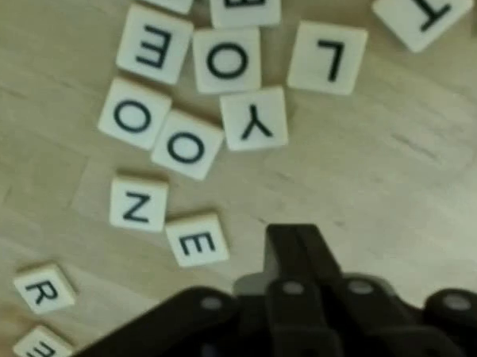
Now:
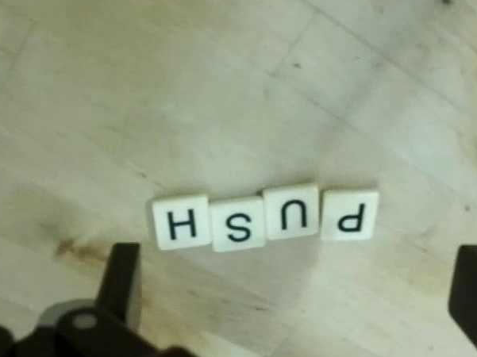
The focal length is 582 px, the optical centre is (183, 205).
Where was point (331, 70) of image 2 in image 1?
out of view
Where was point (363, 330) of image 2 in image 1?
out of view
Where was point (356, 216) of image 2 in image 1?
out of view
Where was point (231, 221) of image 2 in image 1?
out of view
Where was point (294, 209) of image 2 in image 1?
out of view
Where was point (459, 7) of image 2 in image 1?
out of view
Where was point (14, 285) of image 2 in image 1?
hidden
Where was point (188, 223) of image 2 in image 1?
out of view
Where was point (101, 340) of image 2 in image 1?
on the gripper
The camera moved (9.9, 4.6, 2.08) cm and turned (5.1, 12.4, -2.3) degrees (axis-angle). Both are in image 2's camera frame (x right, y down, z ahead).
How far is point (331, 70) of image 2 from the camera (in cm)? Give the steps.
Same point in image 1: out of view, so can't triangulate
Estimated depth ≈ 17.9 cm
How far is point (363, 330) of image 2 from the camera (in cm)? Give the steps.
Same point in image 1: out of view, so can't triangulate
Estimated depth ≈ 22.5 cm
